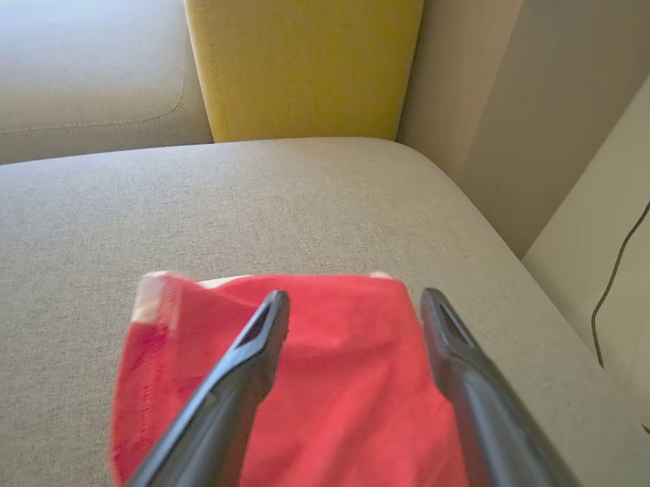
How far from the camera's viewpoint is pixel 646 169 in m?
0.385

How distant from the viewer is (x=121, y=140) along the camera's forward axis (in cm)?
51.6

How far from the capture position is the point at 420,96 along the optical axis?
1.545ft

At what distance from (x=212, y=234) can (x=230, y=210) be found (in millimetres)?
37

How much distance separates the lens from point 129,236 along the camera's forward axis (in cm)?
29.4

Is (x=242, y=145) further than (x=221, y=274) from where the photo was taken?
Yes

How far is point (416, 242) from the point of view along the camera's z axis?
1.049 feet

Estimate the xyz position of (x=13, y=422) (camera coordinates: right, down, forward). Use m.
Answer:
(-0.173, 0.099, 0.188)

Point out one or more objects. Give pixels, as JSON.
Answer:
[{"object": "folded garment", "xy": [348, 378]}]

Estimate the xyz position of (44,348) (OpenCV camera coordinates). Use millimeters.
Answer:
(-178, 67, 219)

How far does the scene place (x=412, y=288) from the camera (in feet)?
0.912

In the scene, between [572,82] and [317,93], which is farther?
[317,93]

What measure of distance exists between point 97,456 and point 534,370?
28.2cm

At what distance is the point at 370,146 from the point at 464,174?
0.127 m

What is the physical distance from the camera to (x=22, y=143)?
487 mm

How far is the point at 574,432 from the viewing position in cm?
20.8

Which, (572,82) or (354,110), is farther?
(354,110)

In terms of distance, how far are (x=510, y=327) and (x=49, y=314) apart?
1.115ft
